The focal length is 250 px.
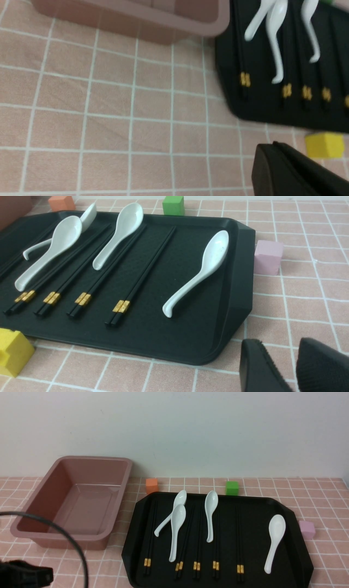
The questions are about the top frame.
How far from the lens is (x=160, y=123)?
281mm

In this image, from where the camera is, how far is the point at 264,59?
0.35m

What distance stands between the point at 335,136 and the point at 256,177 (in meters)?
0.30

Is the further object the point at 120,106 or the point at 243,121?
the point at 243,121

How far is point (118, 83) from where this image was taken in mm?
276

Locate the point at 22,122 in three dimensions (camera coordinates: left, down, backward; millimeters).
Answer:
(144, 20, -233)

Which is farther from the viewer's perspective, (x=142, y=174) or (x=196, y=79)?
(x=196, y=79)

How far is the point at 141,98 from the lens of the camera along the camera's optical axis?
280 mm

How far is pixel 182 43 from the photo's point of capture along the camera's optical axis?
32.3cm

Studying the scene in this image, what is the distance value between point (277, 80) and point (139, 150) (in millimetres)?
212

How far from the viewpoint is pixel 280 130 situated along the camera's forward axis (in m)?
0.34

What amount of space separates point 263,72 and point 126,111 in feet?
0.65

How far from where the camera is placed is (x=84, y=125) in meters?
0.25

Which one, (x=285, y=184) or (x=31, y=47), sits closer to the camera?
(x=285, y=184)

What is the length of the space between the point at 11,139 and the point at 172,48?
0.653ft

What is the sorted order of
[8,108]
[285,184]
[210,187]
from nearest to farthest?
[285,184] → [8,108] → [210,187]

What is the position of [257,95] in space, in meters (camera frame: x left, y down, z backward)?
(-0.110, -0.007, -0.330)

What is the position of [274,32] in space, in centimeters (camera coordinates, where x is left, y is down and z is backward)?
(-14.4, -9.9, -36.1)

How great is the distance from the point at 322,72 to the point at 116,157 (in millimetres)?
336

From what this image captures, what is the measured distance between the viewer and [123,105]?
0.27 m

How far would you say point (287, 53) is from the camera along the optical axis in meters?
0.37

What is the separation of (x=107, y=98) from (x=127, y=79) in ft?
0.10

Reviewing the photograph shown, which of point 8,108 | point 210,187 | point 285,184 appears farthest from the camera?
point 210,187
